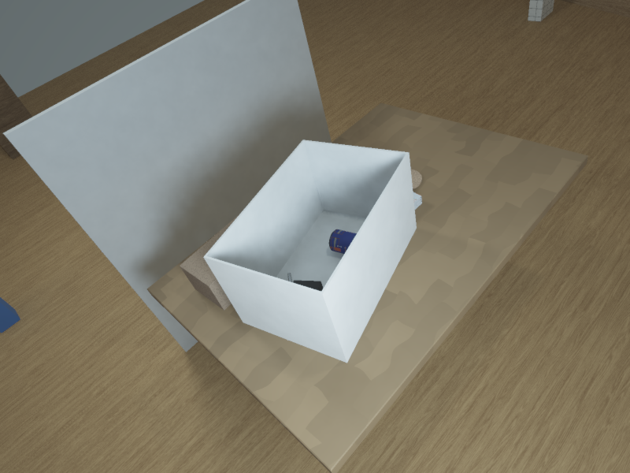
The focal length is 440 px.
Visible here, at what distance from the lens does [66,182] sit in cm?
120.0

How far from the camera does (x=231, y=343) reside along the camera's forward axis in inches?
37.49

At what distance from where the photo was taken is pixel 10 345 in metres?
2.01

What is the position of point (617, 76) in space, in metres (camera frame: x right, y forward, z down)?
(1.617, 2.373, -0.856)

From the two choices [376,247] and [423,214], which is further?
[423,214]

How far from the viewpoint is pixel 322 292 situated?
27.93 inches

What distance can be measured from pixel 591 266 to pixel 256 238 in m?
1.31

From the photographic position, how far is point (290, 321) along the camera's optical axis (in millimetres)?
846

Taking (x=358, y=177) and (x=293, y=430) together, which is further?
(x=358, y=177)

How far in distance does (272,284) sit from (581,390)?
1097 mm

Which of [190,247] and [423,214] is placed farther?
[190,247]

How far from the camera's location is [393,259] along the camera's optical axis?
96.5 cm

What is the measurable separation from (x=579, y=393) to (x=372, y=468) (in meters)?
0.65

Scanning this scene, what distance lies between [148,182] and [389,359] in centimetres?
92.7

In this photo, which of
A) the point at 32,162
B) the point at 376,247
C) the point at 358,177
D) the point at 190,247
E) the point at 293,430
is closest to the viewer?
the point at 293,430

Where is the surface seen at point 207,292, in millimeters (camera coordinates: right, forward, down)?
(-244, 1007, 126)

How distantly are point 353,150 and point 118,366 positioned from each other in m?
1.39

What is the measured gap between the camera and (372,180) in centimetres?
101.3

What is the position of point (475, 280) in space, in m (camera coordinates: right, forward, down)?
(0.332, 0.922, 0.091)

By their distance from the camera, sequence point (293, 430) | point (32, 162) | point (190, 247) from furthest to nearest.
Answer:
point (190, 247), point (32, 162), point (293, 430)

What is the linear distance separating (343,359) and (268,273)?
0.914ft

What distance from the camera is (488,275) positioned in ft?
3.02

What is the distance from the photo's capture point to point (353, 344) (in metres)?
0.87
